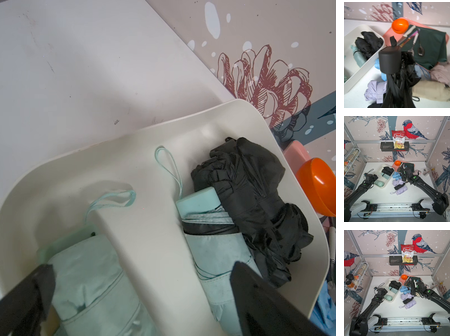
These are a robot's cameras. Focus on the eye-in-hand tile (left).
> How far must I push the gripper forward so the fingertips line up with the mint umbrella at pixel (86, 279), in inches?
Approximately 1.1 in
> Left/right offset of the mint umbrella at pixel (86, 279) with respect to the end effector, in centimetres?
4.3 cm to the left
